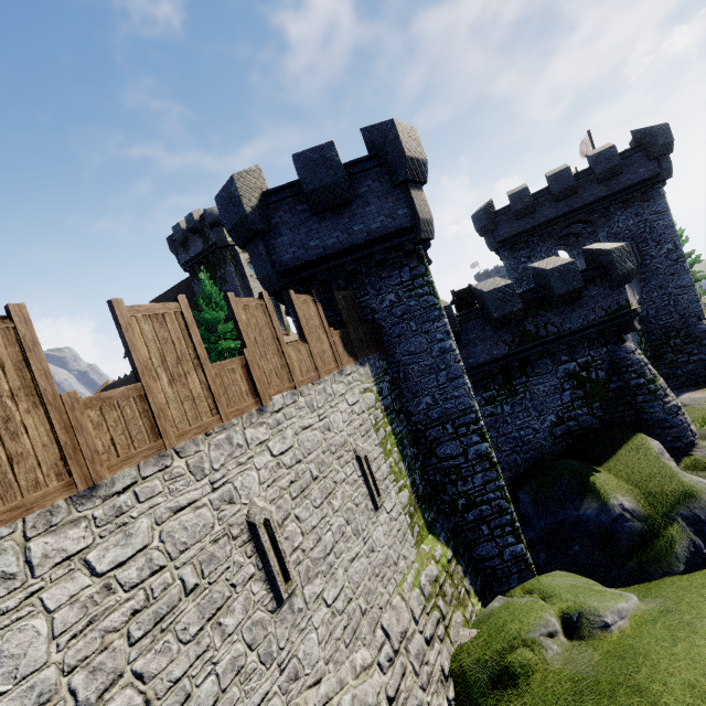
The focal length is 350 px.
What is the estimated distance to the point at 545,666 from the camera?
8078mm

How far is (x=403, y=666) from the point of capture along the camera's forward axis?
7.41 meters

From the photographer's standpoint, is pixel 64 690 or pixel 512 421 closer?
pixel 64 690

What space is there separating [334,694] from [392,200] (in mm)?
12038

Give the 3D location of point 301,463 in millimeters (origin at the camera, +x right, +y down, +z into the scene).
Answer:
(-1028, 2222, 7074)

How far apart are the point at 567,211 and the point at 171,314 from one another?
2688 cm

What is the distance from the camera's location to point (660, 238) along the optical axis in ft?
73.8

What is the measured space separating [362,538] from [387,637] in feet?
6.52

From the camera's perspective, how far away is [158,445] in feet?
15.8

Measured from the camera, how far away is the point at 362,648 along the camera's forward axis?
7020 millimetres

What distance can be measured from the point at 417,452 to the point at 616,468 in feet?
30.8

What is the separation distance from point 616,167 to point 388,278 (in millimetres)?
20531

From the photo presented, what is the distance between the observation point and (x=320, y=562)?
6738 millimetres

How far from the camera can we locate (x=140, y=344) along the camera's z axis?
503 cm

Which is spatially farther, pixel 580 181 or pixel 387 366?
pixel 580 181

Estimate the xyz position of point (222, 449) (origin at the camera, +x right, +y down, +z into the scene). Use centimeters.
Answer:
(-210, 155, 566)

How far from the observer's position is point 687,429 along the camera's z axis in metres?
15.9

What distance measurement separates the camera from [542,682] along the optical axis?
25.5 feet

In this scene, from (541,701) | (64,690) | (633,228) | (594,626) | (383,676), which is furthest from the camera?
(633,228)

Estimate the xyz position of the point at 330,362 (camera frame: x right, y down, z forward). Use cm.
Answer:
(-57, 24, 895)

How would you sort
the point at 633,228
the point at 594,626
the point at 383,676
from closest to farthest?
the point at 383,676 < the point at 594,626 < the point at 633,228

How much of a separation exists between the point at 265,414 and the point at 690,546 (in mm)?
14448

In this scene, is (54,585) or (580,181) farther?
(580,181)
